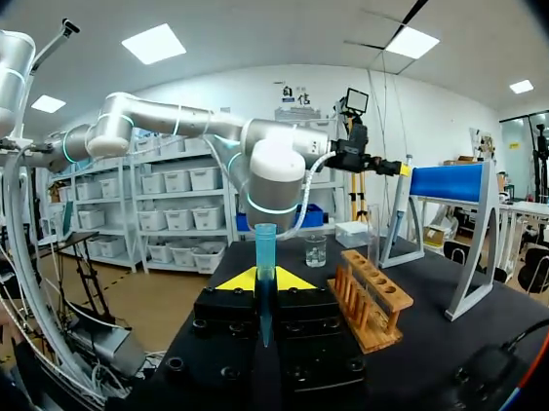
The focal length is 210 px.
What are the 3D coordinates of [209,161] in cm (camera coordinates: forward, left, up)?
(235.2, 78.6, 53.1)

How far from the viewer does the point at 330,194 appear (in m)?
2.54

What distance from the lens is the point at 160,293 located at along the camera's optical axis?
165.6cm

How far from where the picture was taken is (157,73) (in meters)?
2.05

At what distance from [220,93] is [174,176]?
4.251 feet

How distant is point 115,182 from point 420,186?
9.224 feet

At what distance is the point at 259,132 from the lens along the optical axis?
0.41 meters

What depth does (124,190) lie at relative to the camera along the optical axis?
2.13 metres

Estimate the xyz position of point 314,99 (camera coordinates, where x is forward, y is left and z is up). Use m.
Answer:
(2.408, -0.535, 1.376)

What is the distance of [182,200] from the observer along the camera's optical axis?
2481mm

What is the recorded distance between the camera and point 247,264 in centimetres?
63.4

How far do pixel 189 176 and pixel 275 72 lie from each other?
5.826 ft

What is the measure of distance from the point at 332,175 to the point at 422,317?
219.2 cm

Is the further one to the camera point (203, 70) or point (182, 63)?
point (203, 70)

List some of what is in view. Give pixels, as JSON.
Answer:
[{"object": "beaker", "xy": [314, 249]}, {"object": "rack", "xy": [371, 299]}]

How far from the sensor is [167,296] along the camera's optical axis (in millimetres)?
1628

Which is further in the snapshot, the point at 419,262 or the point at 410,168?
the point at 419,262

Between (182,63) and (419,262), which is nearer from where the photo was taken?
(419,262)
